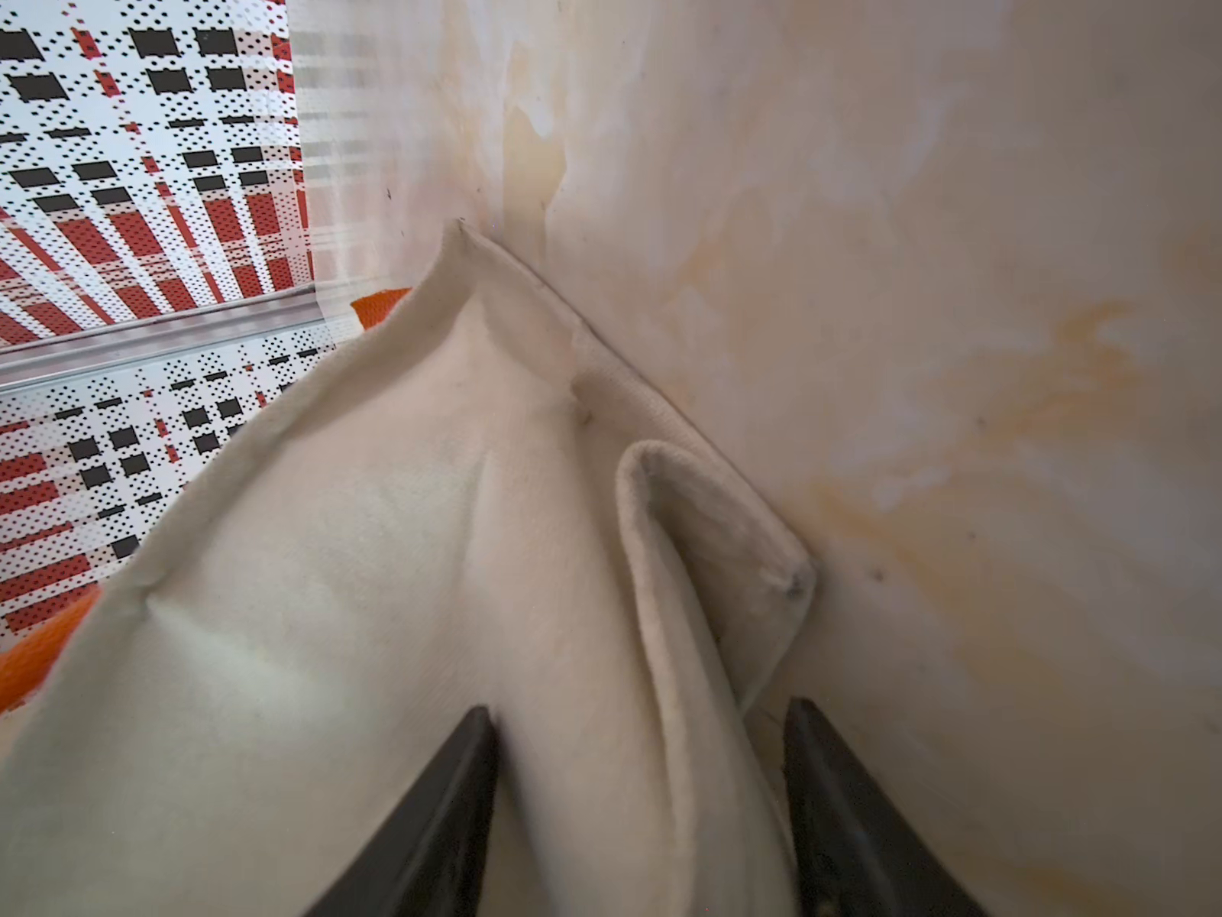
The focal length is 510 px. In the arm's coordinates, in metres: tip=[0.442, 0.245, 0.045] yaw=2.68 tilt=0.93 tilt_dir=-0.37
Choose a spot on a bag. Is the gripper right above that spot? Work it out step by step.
Bag: pixel (651, 636)
Going straight down, the gripper lands at: (630, 744)
Offset right in the picture ≈ 0.000 m
Offset up in the picture ≈ 0.025 m
Picture right, in the arm's axes = (cos(yaw), sin(yaw)) = (cos(2.68), sin(2.68)) = (-0.895, 0.445)
Picture up, in the arm's axes = (-sin(yaw), cos(yaw)) = (-0.445, -0.895)
Move = offset right × picture right + offset up × picture up = 0.000 × (-0.895, 0.445) + 0.025 × (-0.445, -0.895) = (-0.011, -0.022) m
New position = tip + move = (0.442, 0.245) + (-0.011, -0.022) = (0.431, 0.223) m
Distance to move = √((-0.011)² + (-0.022)²) = 0.025 m
Lined up (within 0.02 m)? 0.025 ≥ 0.02, so no
